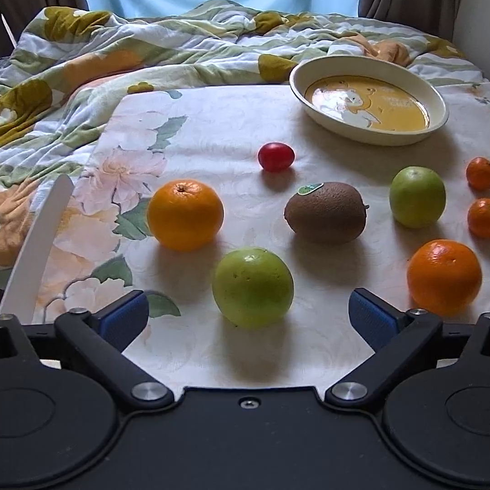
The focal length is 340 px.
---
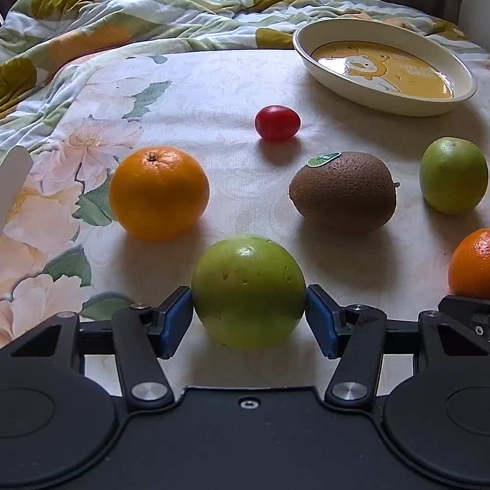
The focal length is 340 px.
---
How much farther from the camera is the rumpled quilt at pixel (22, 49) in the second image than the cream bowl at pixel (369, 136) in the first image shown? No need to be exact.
0.43 metres
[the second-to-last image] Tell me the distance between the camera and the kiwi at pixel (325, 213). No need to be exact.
Approximately 0.24 metres
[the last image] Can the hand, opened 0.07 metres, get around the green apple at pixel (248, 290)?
Yes
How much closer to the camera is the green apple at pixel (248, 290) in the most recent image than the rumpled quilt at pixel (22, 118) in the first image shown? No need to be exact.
0.63 metres
